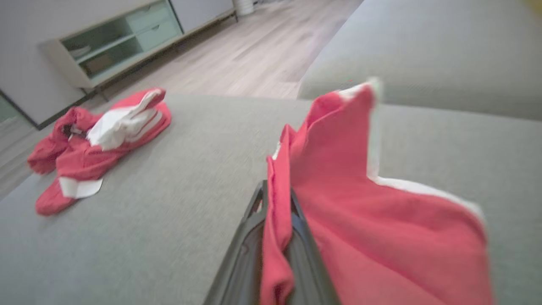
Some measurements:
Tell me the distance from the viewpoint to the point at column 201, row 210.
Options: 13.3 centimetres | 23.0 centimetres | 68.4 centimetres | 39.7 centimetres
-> 23.0 centimetres
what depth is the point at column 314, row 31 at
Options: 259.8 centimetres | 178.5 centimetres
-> 178.5 centimetres
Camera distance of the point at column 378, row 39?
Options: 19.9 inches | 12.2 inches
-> 19.9 inches
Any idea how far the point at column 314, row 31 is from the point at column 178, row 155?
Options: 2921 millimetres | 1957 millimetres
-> 1957 millimetres
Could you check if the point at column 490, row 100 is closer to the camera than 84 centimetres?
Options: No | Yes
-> Yes
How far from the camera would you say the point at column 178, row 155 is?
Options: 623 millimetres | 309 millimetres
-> 309 millimetres
